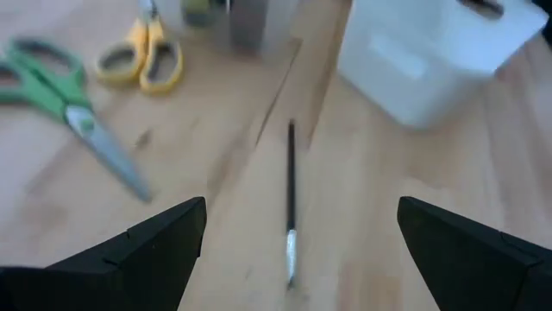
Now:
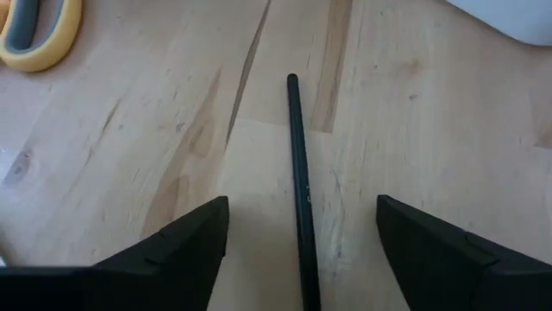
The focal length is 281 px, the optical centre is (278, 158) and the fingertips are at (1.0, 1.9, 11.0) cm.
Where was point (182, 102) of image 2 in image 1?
[232, 124]
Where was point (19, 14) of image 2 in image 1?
[152, 63]
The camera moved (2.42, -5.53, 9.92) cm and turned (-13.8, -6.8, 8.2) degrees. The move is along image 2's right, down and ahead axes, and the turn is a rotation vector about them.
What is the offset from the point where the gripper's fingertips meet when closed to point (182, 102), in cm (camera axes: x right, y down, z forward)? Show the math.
Same point in image 1: (232, 124)
Lens distortion: small
Corrected for the turn = (232, 124) rotated by (13.8, 6.8, -8.2) degrees = (255, 58)
Parallax in x = 255 - 182 = 73 px
Pixels from centre = 255 - 278 = -23 px
Depth = (focal length * move right - pixels from centre * move ahead) / parallax = (281 * 2.42 - (-23) * 9.92) / 73 = (680.02 - (-228.16)) / 73 = 908.18 / 73 = 12.4 cm
Right of the camera = (x - centre x) * depth / focal length = (182 - 278) * 12.4 / 281 = -4.2 cm
Down from the camera = (y - centre y) * depth / focal length = (102 - 158) * 12.4 / 281 = -2.5 cm
Offset = (right, down, depth) - fingertips = (-4.2, -2.5, 12.4) - (1.0, 1.9, 11.0) = (-5.2, -4.4, 1.4) cm
Between the fingers? no
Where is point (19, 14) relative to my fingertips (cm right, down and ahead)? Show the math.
Same point in image 1: (152, 63)
Lens distortion: small
Corrected for the turn = (152, 63) rotated by (13.8, 6.8, -8.2) degrees = (161, 6)
Parallax in x = 161 - 19 = 142 px
Pixels from centre = 161 - 278 = -117 px
Depth = (focal length * move right - pixels from centre * move ahead) / parallax = (281 * 2.42 - (-117) * 9.92) / 142 = (680.02 - (-1160.64)) / 142 = 1840.66 / 142 = 13.0 cm
Right of the camera = (x - centre x) * depth / focal length = (19 - 278) * 13.0 / 281 = -12.0 cm
Down from the camera = (y - centre y) * depth / focal length = (14 - 158) * 13.0 / 281 = -6.7 cm
Offset = (right, down, depth) - fingertips = (-12.0, -6.7, 13.0) - (1.0, 1.9, 11.0) = (-13.0, -8.6, 2.0) cm
Between the fingers? no
